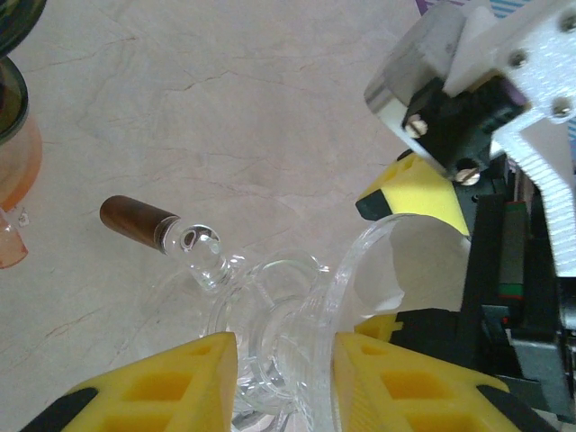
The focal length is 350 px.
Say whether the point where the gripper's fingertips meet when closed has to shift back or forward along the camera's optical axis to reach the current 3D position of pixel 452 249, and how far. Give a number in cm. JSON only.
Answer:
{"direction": "forward", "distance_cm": 3.8}

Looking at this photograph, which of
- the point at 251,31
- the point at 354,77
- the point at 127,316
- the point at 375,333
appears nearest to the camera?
the point at 375,333

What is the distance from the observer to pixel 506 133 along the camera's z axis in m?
0.092

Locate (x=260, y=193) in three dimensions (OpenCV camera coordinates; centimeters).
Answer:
(-2.0, -2.2, 32.0)

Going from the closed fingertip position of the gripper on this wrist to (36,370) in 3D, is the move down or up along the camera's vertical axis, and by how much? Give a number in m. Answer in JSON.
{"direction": "down", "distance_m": 0.055}

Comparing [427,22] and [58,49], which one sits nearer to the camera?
[427,22]

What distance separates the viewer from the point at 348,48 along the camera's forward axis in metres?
0.437

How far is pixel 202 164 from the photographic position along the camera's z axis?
29.2cm

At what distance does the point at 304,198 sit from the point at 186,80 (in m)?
0.151

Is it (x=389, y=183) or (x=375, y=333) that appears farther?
(x=389, y=183)

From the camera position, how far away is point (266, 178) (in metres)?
0.327

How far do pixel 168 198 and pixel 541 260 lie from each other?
23.5 centimetres

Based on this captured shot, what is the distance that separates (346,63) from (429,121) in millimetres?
374

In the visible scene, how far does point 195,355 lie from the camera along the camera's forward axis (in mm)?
76

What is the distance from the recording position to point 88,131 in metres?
0.245

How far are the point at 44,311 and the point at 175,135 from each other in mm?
154

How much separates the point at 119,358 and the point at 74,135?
153 millimetres

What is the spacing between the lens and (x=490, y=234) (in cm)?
11.4

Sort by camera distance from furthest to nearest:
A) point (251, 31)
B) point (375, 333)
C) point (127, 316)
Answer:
point (251, 31) → point (127, 316) → point (375, 333)

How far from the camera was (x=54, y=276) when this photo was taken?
21.8 centimetres

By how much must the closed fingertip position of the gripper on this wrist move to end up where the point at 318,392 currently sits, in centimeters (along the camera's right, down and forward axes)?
(0.9, 1.2, 0.1)

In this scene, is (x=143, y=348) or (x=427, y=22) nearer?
(x=427, y=22)

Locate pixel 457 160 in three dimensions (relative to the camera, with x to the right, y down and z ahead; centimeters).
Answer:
(4.9, -1.6, 9.9)

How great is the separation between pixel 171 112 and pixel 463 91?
0.242 m

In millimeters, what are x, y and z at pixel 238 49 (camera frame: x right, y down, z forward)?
(-42, -160, 337)

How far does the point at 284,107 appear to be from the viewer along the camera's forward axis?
1.170 feet

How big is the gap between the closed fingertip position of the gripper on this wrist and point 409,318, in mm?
42
